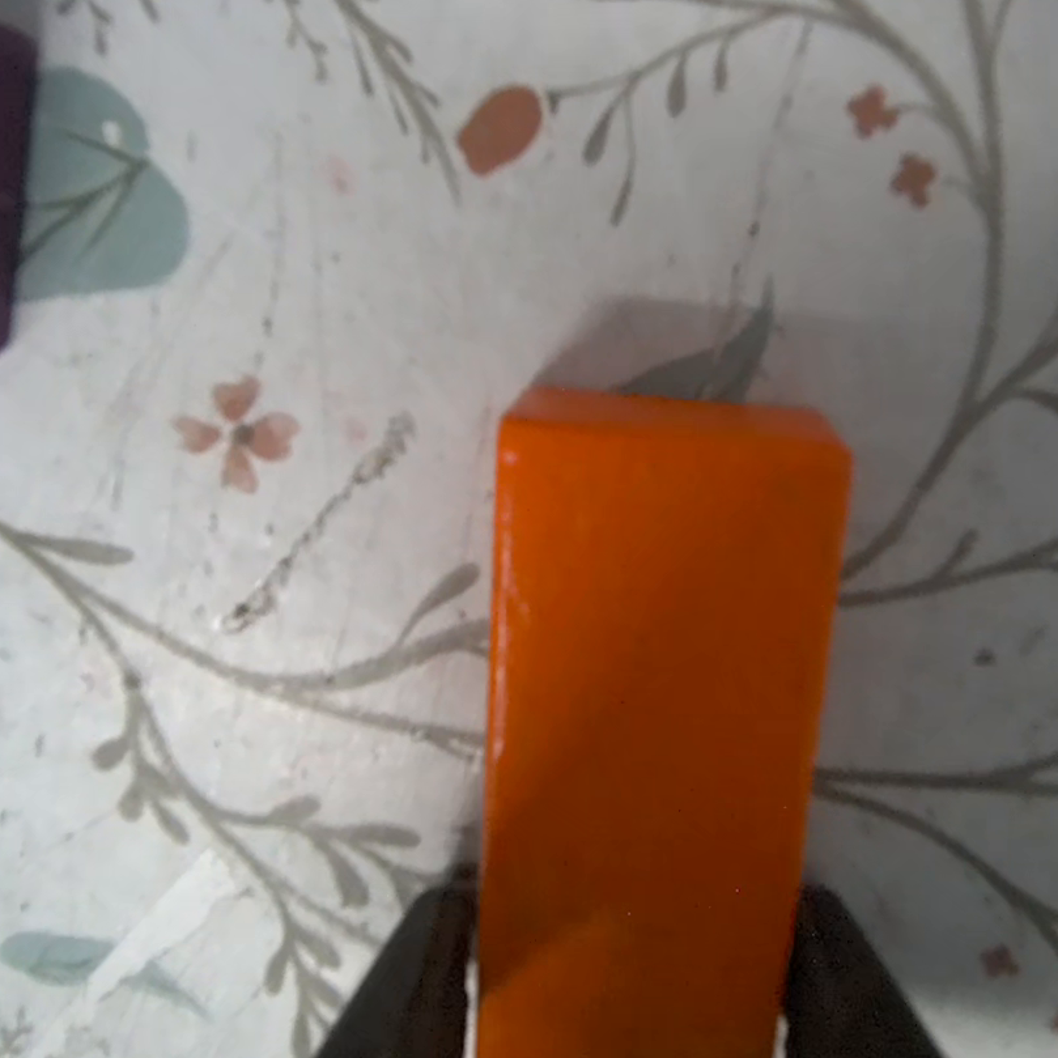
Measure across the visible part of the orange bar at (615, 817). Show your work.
Real size ≈ 2.9 cm
Edge pixels: (485, 812), (803, 825)
Size in pixels = sqrt((803 - 485)^2 + (825 - 812)^2) = 318 px
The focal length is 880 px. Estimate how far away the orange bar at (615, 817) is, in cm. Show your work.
Depth = focal length * real size / size in pixels = 880 * 2.9 / 318 = 8.0 cm
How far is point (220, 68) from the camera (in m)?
0.080
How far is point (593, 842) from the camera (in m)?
0.080
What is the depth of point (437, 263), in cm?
8.3
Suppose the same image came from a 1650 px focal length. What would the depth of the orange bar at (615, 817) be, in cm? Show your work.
Depth = focal length * real size / size in pixels = 1650 * 2.9 / 318 = 15.0 cm
